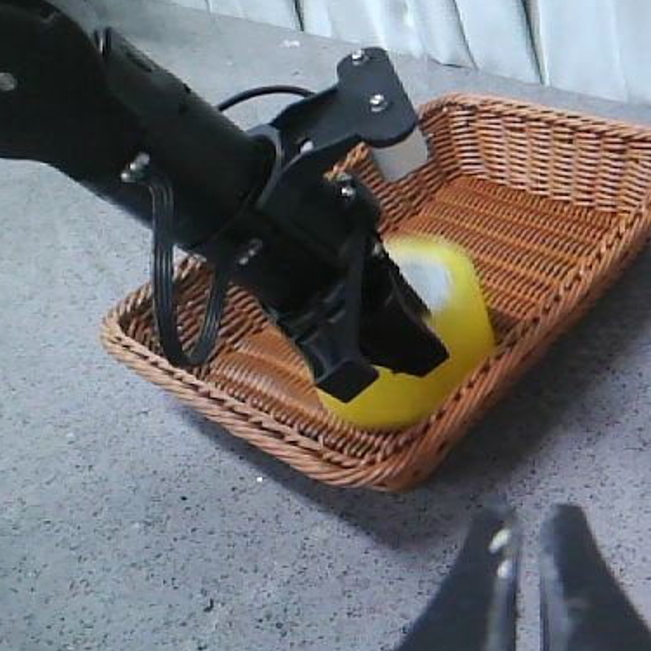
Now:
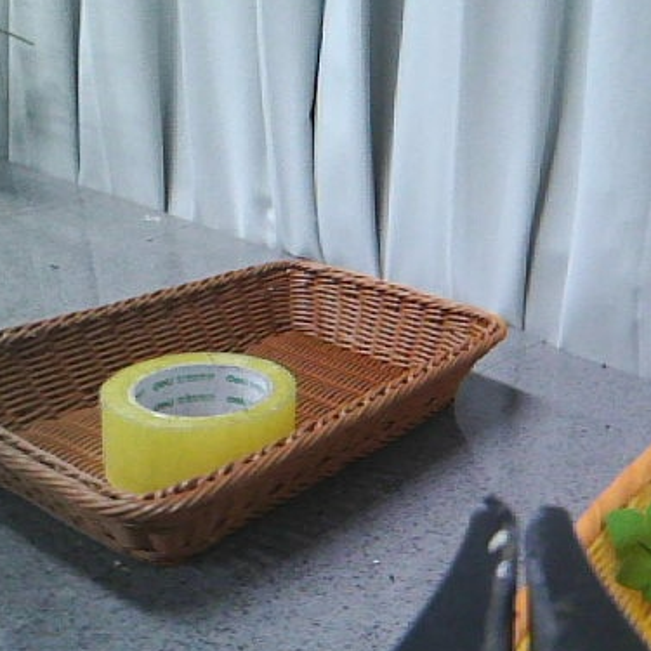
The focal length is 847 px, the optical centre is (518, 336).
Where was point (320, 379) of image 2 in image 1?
[502, 239]
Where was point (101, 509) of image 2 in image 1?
[331, 480]
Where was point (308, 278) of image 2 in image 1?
[467, 115]
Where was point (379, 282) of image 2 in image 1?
[544, 106]
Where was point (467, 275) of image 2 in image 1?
[640, 64]
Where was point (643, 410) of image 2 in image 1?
out of view
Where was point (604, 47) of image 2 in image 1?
out of view
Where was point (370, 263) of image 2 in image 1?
[526, 59]
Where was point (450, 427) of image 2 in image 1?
out of view
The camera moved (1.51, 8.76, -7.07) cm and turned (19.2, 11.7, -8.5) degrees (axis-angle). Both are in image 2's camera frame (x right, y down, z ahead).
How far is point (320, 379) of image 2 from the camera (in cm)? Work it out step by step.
In image 1: (502, 239)
Lens distortion: small
With the camera's turn undone = (502, 239) rotated by (-19.2, -11.7, 8.5) degrees = (316, 513)
Parallax in y = 513 - 379 = 134 px
Pixels from centre = 513 - 336 = 177 px
Depth = (focal length · move down - pixels from centre · move ahead) / parallax = (847 · 8.76 - 177 · (-7.07)) / 134 = (7419.72 - (-1251.39)) / 134 = 8671.11 / 134 = 64.7 cm
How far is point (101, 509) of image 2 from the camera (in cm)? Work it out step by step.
In image 1: (331, 480)
Lens distortion: small
With the camera's turn undone = (331, 480) rotated by (-19.2, -11.7, 8.5) degrees = (52, 776)
Parallax in y = 776 - 509 = 267 px
Pixels from centre = 776 - 336 = 440 px
Depth = (focal length · move down - pixels from centre · move ahead) / parallax = (847 · 8.76 - 440 · (-7.07)) / 267 = (7419.72 - (-3110.8)) / 267 = 10530.52 / 267 = 39.4 cm
